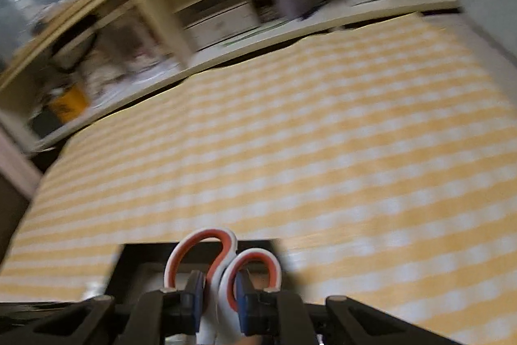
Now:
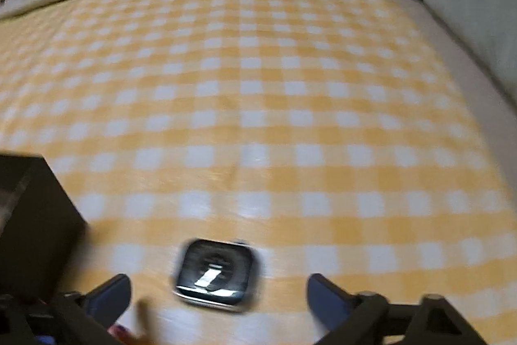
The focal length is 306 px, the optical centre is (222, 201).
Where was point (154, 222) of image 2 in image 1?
[340, 263]
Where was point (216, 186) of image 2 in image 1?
[372, 232]
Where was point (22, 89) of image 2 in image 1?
[182, 178]
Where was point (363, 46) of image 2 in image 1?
[436, 91]
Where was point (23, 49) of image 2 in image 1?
[158, 139]
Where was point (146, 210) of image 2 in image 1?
[332, 257]
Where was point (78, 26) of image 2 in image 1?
[204, 114]
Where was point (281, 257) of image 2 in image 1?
[419, 268]
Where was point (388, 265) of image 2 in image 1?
[480, 258]
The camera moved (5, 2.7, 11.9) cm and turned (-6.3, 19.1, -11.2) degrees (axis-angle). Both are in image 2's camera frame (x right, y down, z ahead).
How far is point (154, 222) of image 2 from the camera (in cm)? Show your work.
In image 1: (340, 263)
Lens distortion: too large to triangulate
Estimated depth: about 19.4 cm
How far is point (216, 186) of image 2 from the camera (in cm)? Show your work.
In image 1: (372, 232)
Lens distortion: too large to triangulate
Estimated depth: about 20.4 cm
